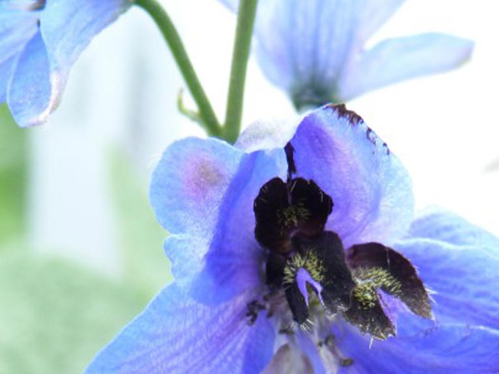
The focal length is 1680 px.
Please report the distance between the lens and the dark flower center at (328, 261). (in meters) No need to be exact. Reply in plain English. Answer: Close to 0.15 metres.
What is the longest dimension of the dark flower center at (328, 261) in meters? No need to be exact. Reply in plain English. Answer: It's 0.02 metres long.
